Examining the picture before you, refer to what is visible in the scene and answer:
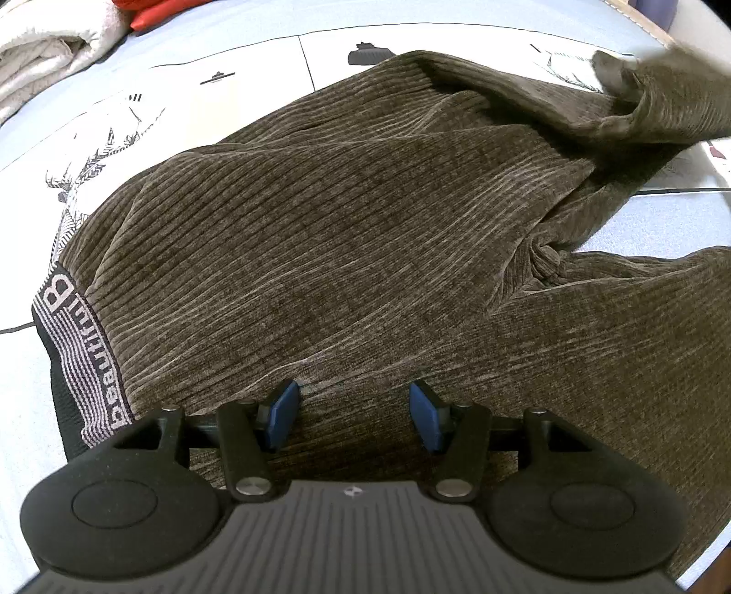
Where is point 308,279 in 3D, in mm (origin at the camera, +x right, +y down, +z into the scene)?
(-22, -12, 159)

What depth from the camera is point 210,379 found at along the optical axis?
0.481 ft

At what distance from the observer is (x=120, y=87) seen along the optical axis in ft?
1.045

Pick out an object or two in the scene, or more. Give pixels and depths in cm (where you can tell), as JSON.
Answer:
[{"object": "red garment", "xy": [155, 14]}, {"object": "bed sheet", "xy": [256, 87], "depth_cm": 27.6}, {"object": "folded white towel", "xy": [50, 59]}]

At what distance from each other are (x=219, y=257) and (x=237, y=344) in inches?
1.77

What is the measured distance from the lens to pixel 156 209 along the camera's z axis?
0.154 meters

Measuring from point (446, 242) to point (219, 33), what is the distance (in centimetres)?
47.9

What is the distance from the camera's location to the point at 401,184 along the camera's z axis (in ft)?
0.553

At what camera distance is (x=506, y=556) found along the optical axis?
0.131ft

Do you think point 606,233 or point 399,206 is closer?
point 399,206

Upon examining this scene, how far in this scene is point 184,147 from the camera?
0.812ft

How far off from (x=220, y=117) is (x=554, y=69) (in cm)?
39.8

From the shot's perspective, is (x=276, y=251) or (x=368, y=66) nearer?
(x=276, y=251)

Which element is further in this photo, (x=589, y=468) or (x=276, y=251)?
(x=276, y=251)

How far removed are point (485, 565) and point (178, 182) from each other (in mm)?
194

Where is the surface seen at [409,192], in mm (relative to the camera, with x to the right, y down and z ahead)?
(28, -59, 169)

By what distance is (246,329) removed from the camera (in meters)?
0.153

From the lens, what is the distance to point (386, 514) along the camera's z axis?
54mm
